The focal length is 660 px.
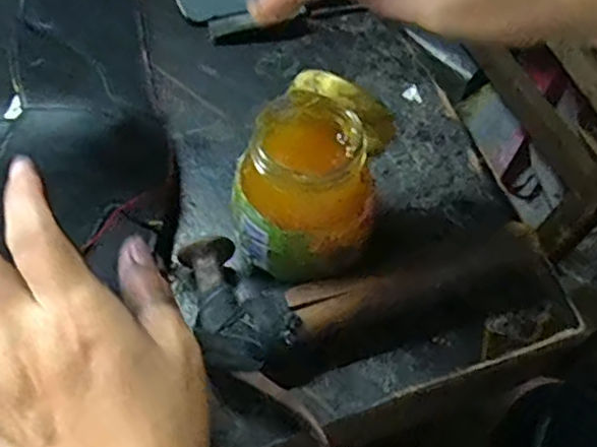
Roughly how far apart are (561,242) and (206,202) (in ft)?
1.955

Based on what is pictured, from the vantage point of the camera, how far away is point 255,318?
315 millimetres

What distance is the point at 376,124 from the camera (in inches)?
12.28

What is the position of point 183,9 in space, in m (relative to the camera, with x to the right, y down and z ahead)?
(-0.080, -0.149, 0.465)

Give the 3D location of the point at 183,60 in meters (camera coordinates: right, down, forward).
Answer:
(-0.075, -0.107, 0.438)

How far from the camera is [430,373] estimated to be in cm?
33.4

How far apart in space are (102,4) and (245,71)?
0.100 metres

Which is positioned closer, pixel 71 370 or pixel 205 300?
pixel 71 370

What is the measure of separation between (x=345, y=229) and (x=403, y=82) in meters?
0.167

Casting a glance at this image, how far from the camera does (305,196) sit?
301 mm

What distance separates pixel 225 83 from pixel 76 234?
160 mm

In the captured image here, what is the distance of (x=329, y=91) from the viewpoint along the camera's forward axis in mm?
306

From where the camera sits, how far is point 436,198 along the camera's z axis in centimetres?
39.1

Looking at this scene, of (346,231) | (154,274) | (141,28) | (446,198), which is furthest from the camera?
(141,28)

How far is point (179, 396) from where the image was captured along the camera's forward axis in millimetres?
246

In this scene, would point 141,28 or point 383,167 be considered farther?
point 141,28

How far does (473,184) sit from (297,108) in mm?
137

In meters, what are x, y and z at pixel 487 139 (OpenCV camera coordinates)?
(0.360, -0.159, 1.250)

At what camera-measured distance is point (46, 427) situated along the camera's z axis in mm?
239

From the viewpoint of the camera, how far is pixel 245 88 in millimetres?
428

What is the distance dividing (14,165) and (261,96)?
18.6 cm

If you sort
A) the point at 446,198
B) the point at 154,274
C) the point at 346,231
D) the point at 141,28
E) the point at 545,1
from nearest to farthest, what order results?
1. the point at 545,1
2. the point at 154,274
3. the point at 346,231
4. the point at 446,198
5. the point at 141,28

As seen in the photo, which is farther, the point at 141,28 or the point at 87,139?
the point at 141,28
